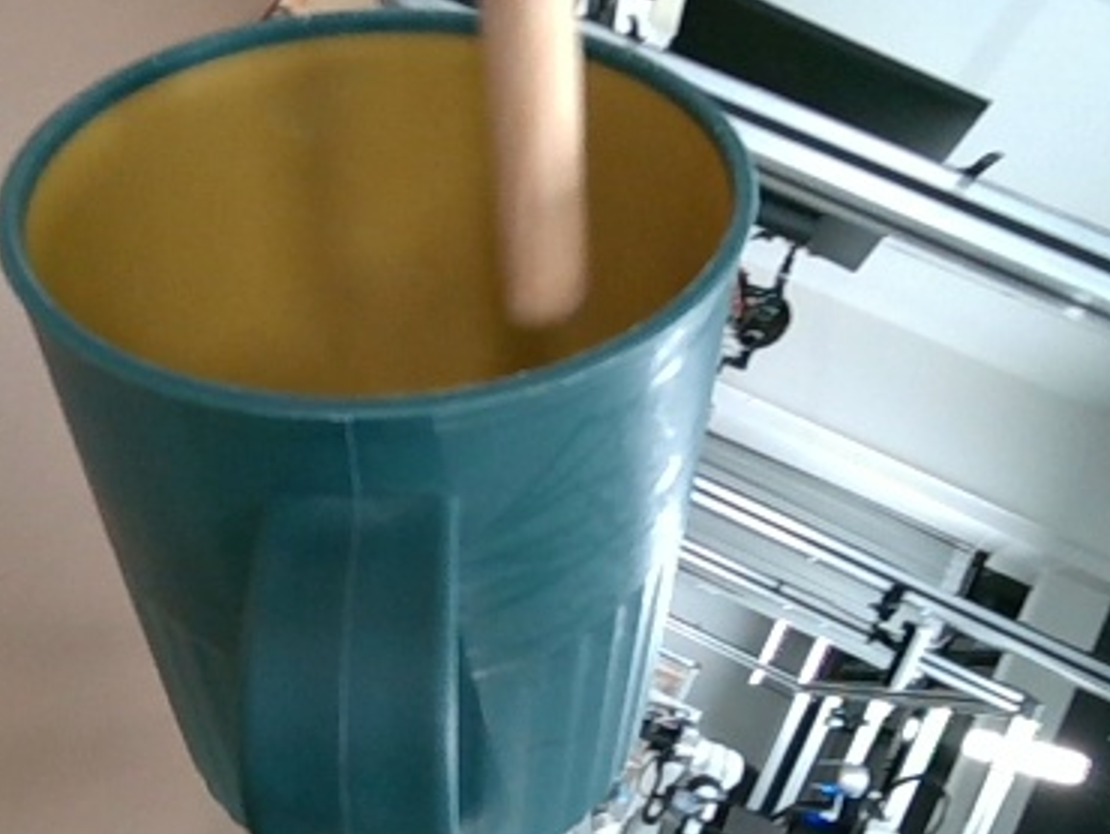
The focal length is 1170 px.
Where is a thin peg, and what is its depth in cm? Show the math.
Location: (526, 16)
Edge pixels: (482, 38), (581, 33)
Size in pixels = √((581 - 482)² + (38 - 33)²) = 99 px
True size ≈ 1.1 cm
Distance from the camera = focal length · true size / size in pixels = 1170 · 1.1 / 99 = 13.0 cm
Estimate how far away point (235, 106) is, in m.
0.15
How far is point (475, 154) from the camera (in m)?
0.16
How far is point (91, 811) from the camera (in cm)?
91.0
